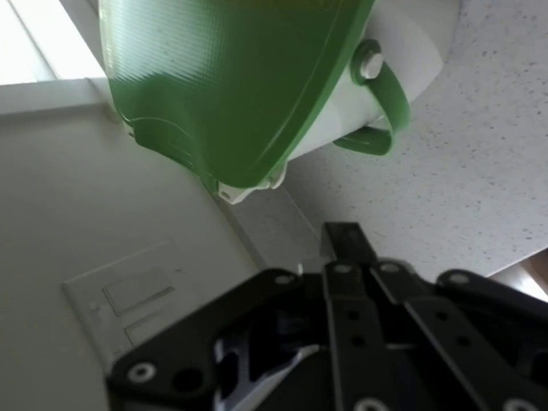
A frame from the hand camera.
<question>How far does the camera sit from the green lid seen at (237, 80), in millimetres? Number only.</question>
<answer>279</answer>
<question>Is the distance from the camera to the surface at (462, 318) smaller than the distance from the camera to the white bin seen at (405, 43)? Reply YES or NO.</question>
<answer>YES</answer>
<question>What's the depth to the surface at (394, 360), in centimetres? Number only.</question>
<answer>9.1</answer>
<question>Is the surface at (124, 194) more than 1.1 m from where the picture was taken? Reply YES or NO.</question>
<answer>NO</answer>
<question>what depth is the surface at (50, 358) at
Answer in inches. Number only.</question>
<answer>14.2</answer>
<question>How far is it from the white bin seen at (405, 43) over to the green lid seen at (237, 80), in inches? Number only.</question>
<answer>4.9</answer>
